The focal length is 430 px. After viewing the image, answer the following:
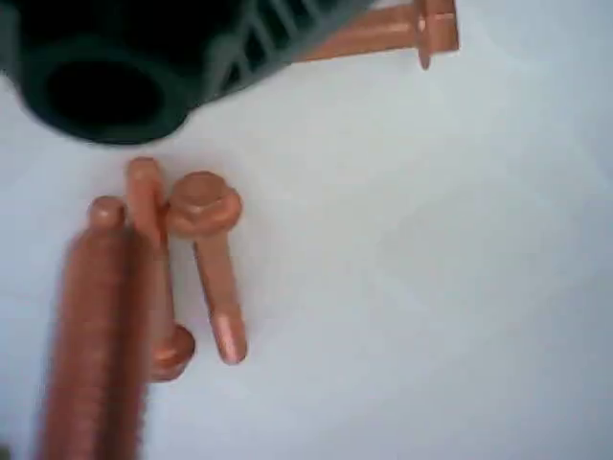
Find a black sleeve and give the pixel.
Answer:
[106,91]

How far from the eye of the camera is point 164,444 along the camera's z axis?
0.167 m
